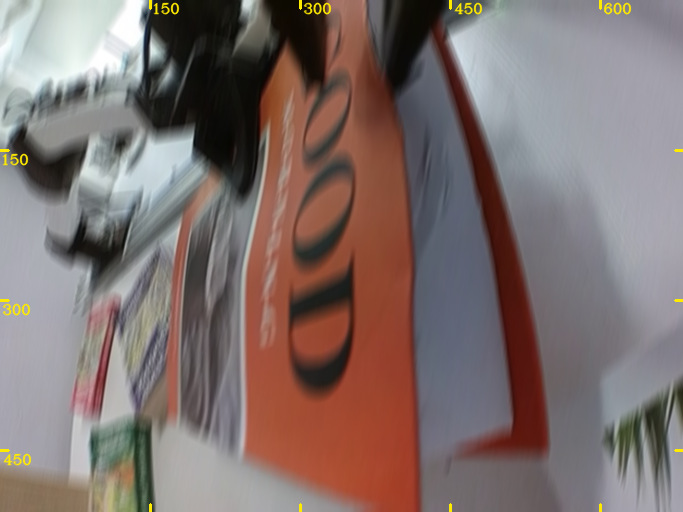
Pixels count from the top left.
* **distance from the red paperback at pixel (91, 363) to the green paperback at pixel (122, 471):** 11.0in
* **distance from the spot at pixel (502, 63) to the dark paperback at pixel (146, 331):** 17.5in
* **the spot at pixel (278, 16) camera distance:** 2.4in
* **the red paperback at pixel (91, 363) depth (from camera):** 20.5in
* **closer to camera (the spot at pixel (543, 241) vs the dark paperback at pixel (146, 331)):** the spot at pixel (543, 241)
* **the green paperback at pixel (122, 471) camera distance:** 12.5in
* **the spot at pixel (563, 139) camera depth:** 7.3in
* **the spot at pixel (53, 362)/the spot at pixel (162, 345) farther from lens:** the spot at pixel (53, 362)
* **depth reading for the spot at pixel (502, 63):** 9.3in
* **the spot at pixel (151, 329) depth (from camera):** 14.9in
